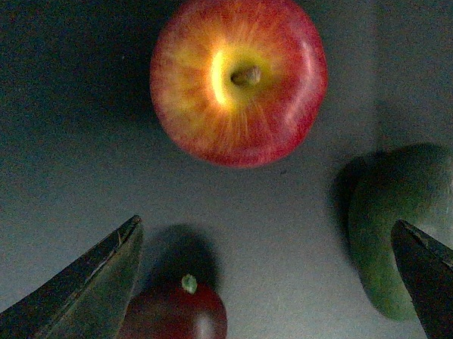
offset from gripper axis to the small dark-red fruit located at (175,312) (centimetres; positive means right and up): -4.1, -7.1
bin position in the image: No bin in view
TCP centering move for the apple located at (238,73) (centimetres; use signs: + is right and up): -0.9, +4.1
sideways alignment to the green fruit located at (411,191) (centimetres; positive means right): +7.4
